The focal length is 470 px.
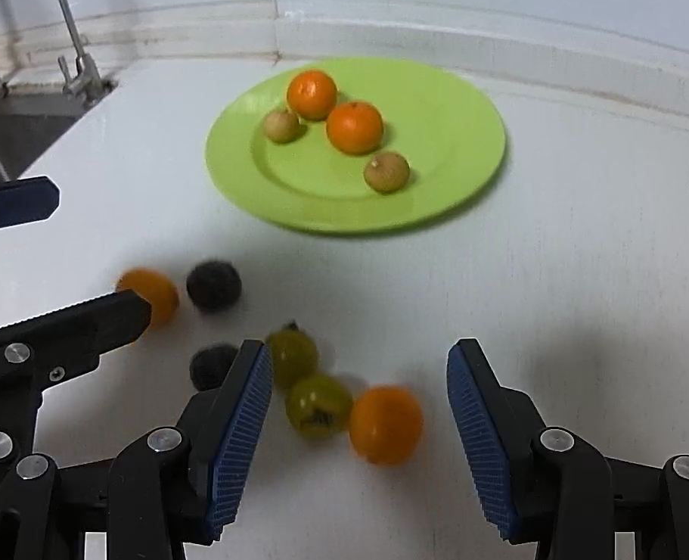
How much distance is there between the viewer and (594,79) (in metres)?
0.354

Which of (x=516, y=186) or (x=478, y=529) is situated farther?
(x=516, y=186)

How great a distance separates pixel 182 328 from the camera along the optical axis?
0.246m

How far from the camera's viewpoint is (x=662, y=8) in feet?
0.939

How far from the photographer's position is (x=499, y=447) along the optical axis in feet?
0.257

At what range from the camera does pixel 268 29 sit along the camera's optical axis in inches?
16.78

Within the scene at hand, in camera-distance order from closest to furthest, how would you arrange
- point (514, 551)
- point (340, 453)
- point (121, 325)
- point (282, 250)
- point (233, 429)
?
1. point (233, 429)
2. point (121, 325)
3. point (514, 551)
4. point (340, 453)
5. point (282, 250)

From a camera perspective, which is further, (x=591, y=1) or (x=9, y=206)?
(x=591, y=1)

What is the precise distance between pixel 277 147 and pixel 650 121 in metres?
0.329

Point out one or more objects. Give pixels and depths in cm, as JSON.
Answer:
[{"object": "green plate", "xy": [444, 144], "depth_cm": 31.6}]

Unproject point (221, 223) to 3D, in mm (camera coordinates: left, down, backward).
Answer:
(80, -36, -295)

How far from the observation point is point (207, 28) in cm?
44.4

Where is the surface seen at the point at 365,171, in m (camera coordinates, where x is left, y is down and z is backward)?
(-0.013, -0.066, -0.280)

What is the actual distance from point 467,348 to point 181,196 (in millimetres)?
264

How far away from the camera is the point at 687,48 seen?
0.302 m

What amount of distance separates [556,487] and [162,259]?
0.263 m

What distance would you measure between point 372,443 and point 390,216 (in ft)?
0.440

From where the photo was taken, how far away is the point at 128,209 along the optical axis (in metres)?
0.313
